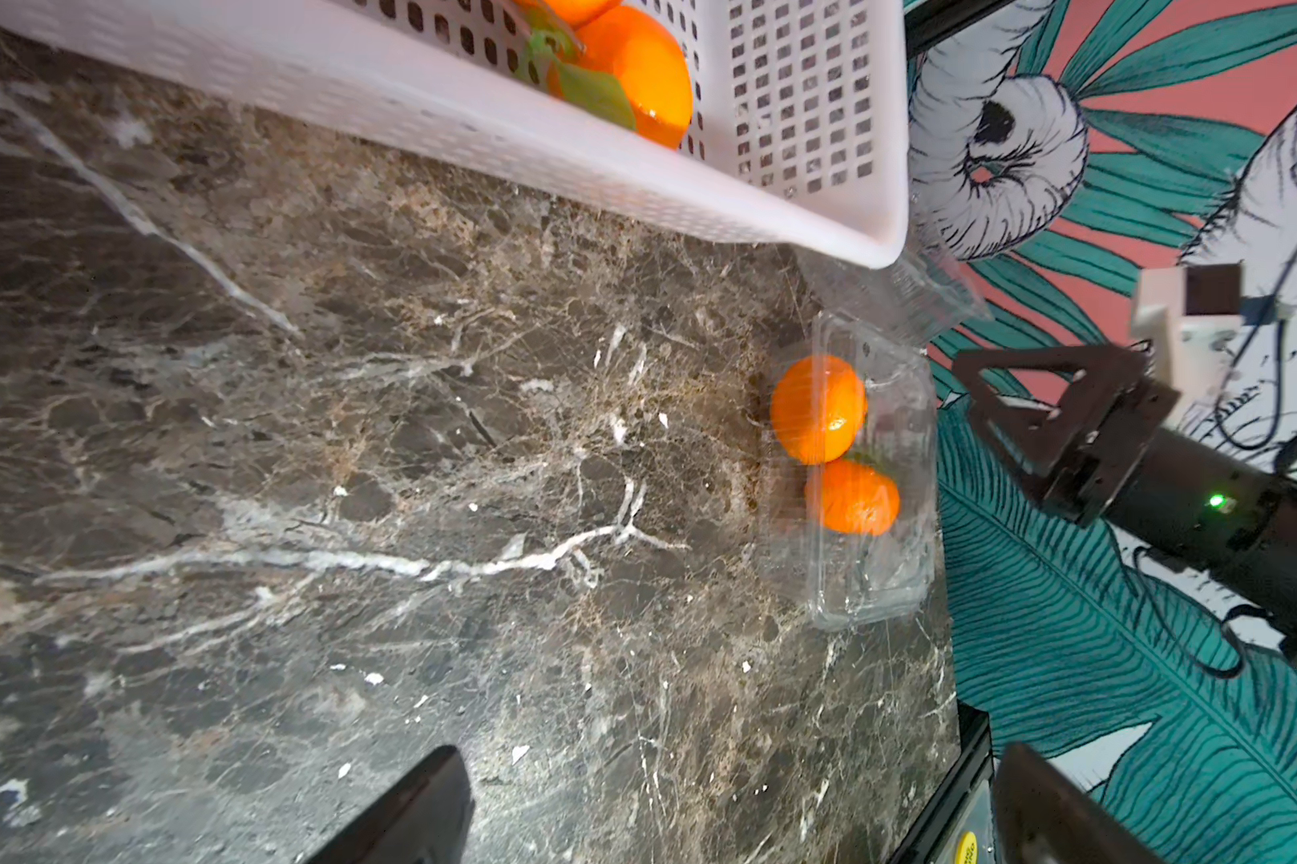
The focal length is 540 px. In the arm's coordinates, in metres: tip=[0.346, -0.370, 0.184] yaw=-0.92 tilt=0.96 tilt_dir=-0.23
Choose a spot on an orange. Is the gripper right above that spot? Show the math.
Orange: at (817, 398)
Spot straight below the gripper: (407, 636)
Gap right in the picture ≈ 0.206 m
Gap up in the picture ≈ 0.109 m
Picture right, in the arm's axes = (cos(yaw), sin(yaw)) = (cos(-0.92), sin(-0.92)) = (0.606, -0.796)
Picture up, in the arm's axes = (-sin(yaw), cos(yaw)) = (0.796, 0.606)
Move = gap right × picture right + gap up × picture up = 0.206 × (0.606, -0.796) + 0.109 × (0.796, 0.606) = (0.212, -0.098) m
Goal = tip + move = (0.346, -0.370) + (0.212, -0.098) = (0.558, -0.468) m
Distance to move = √(0.212² + (-0.098)²) = 0.234 m
Lined up (within 0.02 m)? 0.234 ≥ 0.02, so no
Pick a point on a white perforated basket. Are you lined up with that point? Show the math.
White perforated basket: at (785, 165)
Spot straight below the gripper: (407, 636)
Gap right in the picture ≈ 0.164 m
Gap up in the picture ≈ 0.226 m
Picture right, in the arm's axes = (cos(yaw), sin(yaw)) = (cos(-0.92), sin(-0.92)) = (0.606, -0.796)
Picture up, in the arm's axes = (-sin(yaw), cos(yaw)) = (0.796, 0.606)
Move = gap right × picture right + gap up × picture up = 0.164 × (0.606, -0.796) + 0.226 × (0.796, 0.606) = (0.279, 0.006) m
Goal = tip + move = (0.346, -0.370) + (0.279, 0.006) = (0.625, -0.364) m
Distance to move = √(0.279² + 0.006²) = 0.279 m
Lined up (within 0.02 m)? 0.279 ≥ 0.02, so no
